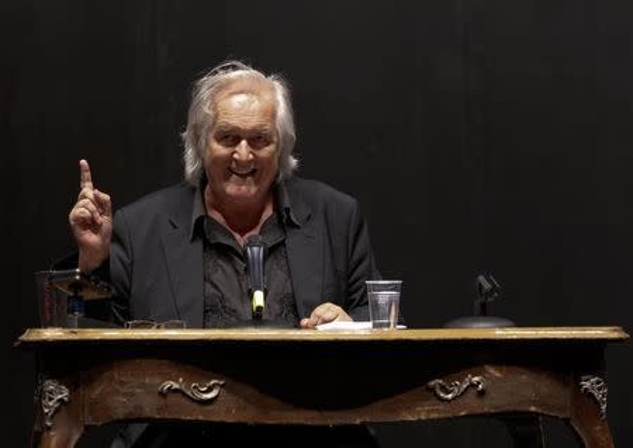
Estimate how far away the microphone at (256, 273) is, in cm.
494.5
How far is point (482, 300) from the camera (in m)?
4.875
